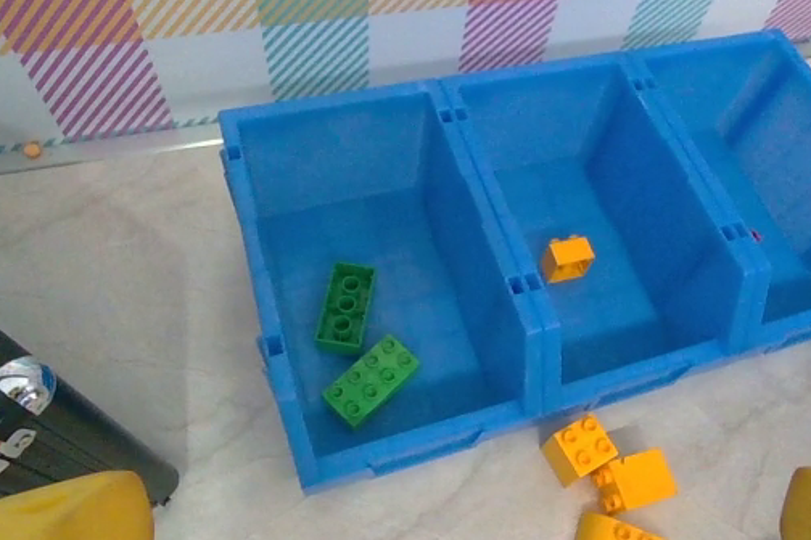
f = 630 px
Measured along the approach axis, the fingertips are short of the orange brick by 0.369 m.
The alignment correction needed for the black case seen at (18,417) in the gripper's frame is 0.153 m left and 0.070 m down.
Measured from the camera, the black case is 0.216 m away.
